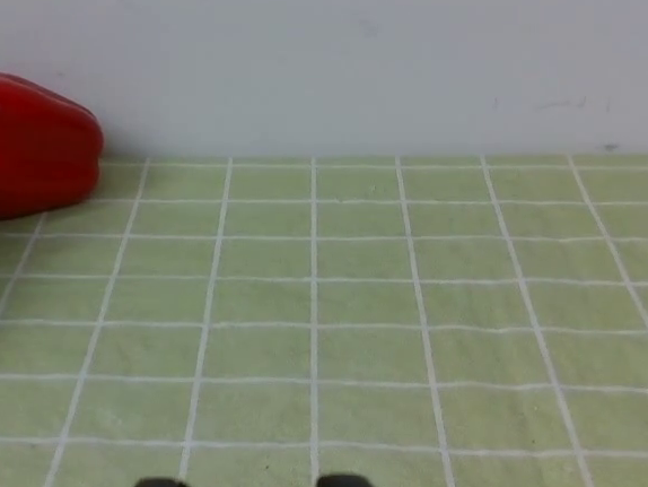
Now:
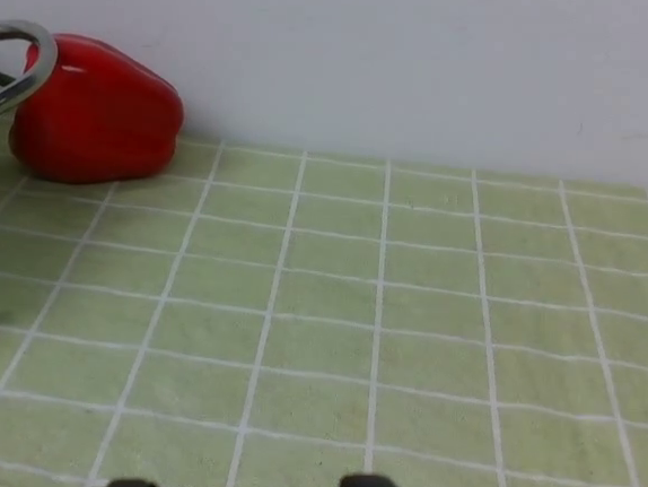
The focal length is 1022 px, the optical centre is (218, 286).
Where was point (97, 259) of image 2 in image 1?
[30, 292]
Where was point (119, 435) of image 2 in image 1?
[64, 466]
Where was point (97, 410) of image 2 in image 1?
[40, 444]
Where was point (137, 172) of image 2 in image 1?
[64, 200]
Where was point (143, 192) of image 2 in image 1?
[73, 219]
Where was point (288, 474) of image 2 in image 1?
[236, 482]
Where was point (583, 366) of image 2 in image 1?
[517, 337]
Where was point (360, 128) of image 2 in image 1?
[281, 129]
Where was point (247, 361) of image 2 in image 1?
[188, 374]
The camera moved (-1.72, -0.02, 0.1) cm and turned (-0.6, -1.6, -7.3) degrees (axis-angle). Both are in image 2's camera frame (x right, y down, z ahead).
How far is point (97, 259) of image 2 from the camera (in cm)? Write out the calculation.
Same point in image 1: (30, 292)
Lens distortion: small
With the camera's turn undone = (30, 292) rotated by (0.6, 1.6, 7.3) degrees = (61, 259)
Parallax in x = 61 - 97 = -36 px
Pixels from centre = 61 - 218 = -157 px
Depth = (focal length * move right - pixels from centre * move ahead) / parallax = (1022 * (-1.72) - (-157) * 0.1) / (-36) = (-1757.84 - (-15.7)) / (-36) = -1742.14 / (-36) = 48.4 cm
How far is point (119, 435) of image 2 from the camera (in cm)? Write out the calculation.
Same point in image 1: (64, 466)
Lens distortion: small
With the camera's turn undone = (64, 466) rotated by (0.6, 1.6, 7.3) degrees = (72, 435)
Parallax in x = 72 - 119 = -47 px
Pixels from centre = 72 - 218 = -146 px
Depth = (focal length * move right - pixels from centre * move ahead) / parallax = (1022 * (-1.72) - (-146) * 0.1) / (-47) = (-1757.84 - (-14.6)) / (-47) = -1743.24 / (-47) = 37.1 cm
